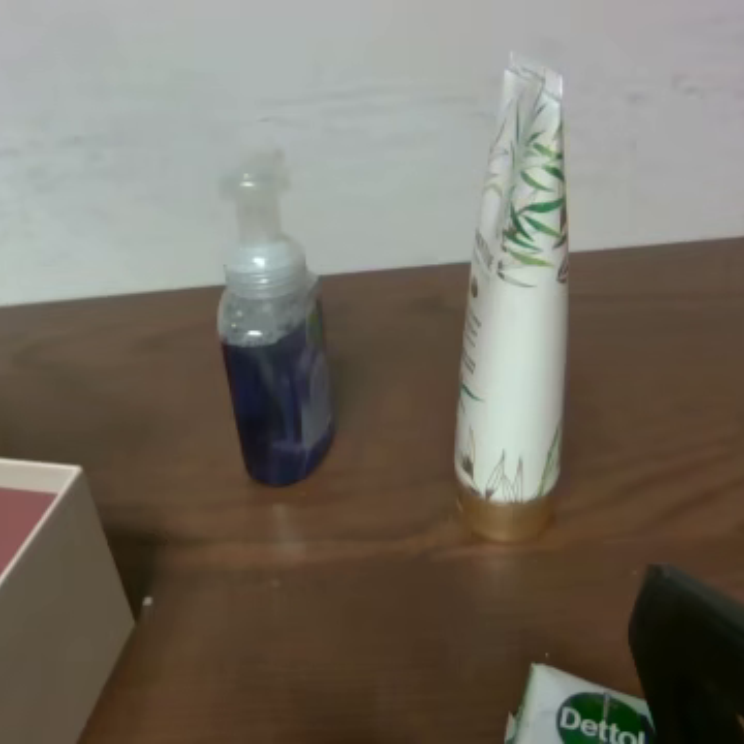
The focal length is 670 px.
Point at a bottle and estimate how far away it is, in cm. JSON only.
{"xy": [271, 319], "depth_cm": 32.6}
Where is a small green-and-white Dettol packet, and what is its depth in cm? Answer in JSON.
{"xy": [575, 711], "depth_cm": 21.6}
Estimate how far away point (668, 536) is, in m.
0.313
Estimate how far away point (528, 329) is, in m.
0.263
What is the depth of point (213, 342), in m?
0.524
